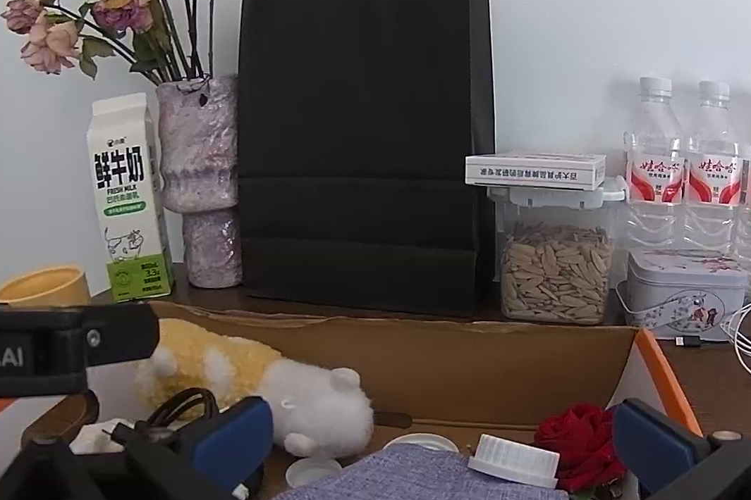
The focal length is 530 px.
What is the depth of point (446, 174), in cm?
44.9
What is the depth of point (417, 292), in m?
0.488
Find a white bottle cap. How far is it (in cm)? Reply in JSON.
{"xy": [500, 458], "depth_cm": 21.2}
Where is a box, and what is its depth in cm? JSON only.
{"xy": [558, 235], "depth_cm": 44.0}
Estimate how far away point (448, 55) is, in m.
0.417
